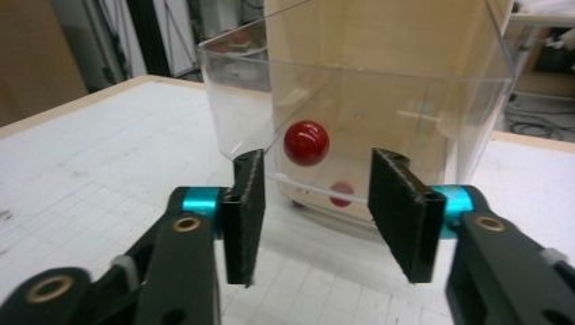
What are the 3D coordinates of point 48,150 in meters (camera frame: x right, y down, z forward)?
(-0.303, -0.014, 0.371)

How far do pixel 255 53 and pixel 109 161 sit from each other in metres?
0.261

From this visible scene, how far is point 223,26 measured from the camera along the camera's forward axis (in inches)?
112.63

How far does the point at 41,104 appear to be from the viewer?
142.2cm

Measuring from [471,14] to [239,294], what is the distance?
0.296 meters

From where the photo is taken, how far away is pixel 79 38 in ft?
6.440

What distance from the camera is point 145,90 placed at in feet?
1.795

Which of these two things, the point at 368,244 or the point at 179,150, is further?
the point at 179,150

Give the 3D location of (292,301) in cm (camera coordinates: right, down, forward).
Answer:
(0.4, 9.4, 19.8)

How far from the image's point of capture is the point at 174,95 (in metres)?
0.517

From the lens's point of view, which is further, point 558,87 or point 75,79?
point 558,87

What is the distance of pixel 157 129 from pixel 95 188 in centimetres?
13.1

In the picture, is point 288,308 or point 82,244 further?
point 82,244

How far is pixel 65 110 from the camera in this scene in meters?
0.480

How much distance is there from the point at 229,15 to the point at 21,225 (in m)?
3.085

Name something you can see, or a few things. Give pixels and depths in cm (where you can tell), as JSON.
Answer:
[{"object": "small red ball knob", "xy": [307, 142], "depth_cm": 12.9}, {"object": "clear plastic drawer", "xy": [379, 102]}]

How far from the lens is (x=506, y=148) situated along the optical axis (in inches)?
13.58

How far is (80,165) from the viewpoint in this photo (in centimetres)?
34.1
